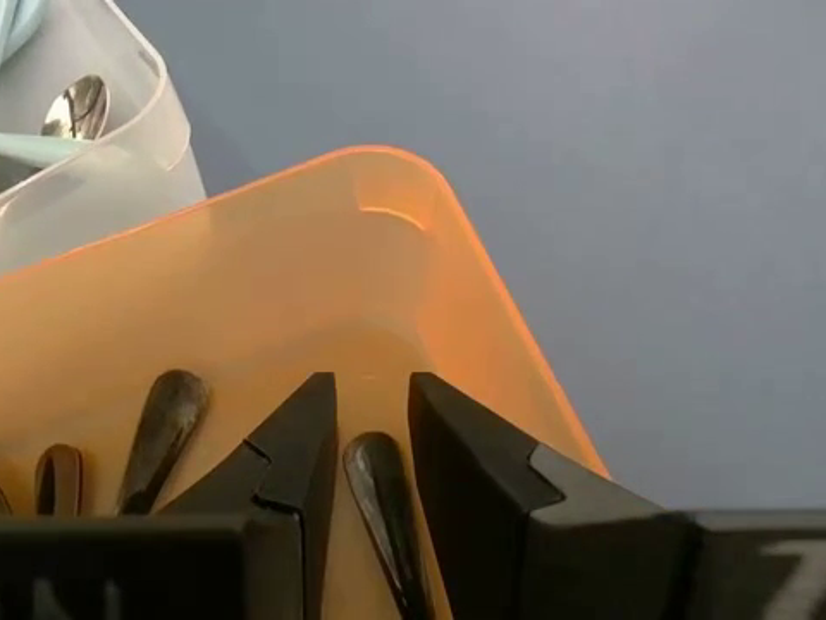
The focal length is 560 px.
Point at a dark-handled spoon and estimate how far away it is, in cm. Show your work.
Position in the image: (370, 458)
Edges: (368, 534), (413, 521)
Apparent span = √((413 − 368)² + (534 − 521)²) = 47 px
Real span ≈ 1.2 cm
Distance = focal length × real span ÷ apparent span = 560 × 1.2 ÷ 47 = 14.3 cm
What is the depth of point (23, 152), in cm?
21.6
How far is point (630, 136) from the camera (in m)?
0.195
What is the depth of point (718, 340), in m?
0.158
